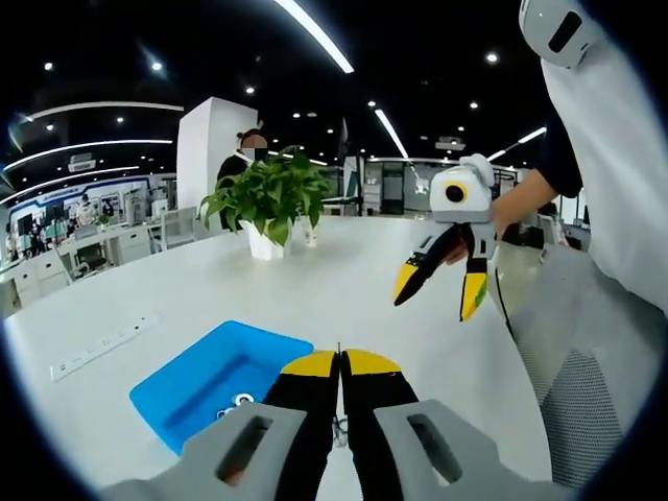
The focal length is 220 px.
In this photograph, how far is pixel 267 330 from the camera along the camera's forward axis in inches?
12.21

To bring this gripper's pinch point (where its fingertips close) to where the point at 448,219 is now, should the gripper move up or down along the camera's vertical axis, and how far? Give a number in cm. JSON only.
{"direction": "up", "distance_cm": 9.7}

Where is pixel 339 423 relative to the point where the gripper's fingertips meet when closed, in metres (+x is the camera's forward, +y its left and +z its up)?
(0.044, 0.002, -0.102)

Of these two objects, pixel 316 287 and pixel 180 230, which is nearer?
pixel 316 287

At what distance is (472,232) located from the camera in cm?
22.5

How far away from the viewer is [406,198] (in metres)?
5.367

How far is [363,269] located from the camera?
57.0 cm

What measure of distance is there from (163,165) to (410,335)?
659.1 cm

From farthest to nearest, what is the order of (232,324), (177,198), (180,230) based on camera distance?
1. (177,198)
2. (180,230)
3. (232,324)

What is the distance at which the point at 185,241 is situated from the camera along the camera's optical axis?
2007 millimetres

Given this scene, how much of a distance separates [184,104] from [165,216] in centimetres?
232.1

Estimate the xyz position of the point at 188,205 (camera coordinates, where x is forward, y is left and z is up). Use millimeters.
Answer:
(2779, 2316, 709)

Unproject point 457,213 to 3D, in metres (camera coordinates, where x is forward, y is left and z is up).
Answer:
(0.233, -0.142, 0.045)

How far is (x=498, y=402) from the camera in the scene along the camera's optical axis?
14.5 cm

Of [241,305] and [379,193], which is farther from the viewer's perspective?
[379,193]

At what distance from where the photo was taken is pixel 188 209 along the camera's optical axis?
6.461 feet

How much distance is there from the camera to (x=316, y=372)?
0.277 feet

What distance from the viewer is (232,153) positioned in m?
2.845

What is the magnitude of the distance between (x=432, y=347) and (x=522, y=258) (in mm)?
4576

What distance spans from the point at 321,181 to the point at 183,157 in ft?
11.259

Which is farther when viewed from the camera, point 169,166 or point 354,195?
point 169,166

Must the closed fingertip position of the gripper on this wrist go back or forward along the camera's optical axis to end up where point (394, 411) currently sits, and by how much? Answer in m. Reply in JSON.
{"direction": "back", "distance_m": 0.063}

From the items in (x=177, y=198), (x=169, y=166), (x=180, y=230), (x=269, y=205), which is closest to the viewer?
(x=269, y=205)

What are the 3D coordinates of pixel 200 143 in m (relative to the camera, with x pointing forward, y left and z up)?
(2.452, 1.987, 1.553)

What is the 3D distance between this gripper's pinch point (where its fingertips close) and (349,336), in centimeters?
19.5

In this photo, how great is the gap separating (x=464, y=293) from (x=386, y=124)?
4.910 metres

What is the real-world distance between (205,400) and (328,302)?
278mm
